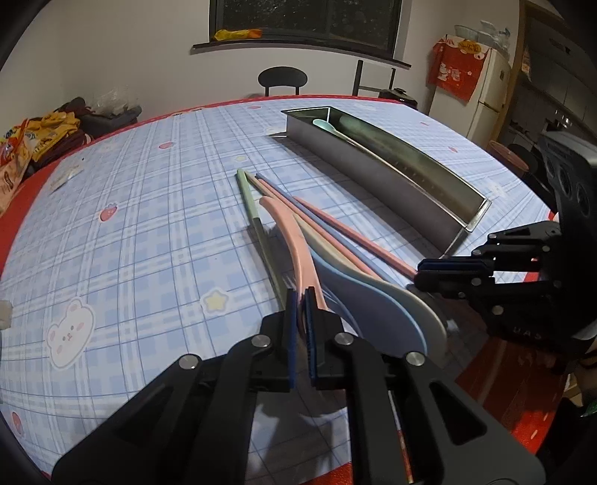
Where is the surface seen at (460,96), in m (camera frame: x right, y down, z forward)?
(1.256, -1.107, 1.179)

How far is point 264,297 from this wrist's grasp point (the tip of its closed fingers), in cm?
2.6

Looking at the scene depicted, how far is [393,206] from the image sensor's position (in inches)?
8.49

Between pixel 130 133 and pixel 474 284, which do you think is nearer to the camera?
pixel 474 284

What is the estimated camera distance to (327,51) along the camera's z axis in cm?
104.9

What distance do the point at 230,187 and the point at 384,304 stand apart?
181 millimetres

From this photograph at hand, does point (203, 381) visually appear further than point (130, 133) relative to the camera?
No

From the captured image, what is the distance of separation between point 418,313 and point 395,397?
0.057 m

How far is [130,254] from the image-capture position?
156 mm

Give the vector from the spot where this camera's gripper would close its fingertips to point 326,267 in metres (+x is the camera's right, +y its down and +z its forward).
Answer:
(0.018, -0.017, 0.013)

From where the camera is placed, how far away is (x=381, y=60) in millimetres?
1202

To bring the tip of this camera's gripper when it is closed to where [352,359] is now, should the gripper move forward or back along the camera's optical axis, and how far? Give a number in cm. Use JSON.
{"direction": "back", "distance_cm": 6.3}

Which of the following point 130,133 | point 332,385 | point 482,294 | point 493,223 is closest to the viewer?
point 332,385

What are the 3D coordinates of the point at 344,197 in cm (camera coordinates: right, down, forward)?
(4.6, -4.2, 22.5)

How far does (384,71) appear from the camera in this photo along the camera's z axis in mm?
1273

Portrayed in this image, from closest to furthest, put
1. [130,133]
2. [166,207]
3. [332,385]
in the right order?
[332,385] → [166,207] → [130,133]

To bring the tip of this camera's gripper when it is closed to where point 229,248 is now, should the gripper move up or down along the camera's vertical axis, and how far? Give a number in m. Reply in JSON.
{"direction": "up", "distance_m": 0.028}

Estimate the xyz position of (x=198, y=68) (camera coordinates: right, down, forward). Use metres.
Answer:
(-0.508, -0.873, 0.846)

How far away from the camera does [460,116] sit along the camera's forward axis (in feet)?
4.200

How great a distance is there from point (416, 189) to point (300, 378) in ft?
0.566

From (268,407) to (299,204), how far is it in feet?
0.545

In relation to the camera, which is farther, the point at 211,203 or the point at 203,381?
the point at 211,203

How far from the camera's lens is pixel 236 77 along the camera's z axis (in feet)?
3.211

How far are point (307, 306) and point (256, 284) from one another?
0.057 metres

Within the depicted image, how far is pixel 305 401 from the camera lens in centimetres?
10.2

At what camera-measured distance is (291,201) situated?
21.1 cm

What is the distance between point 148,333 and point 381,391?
0.451ft
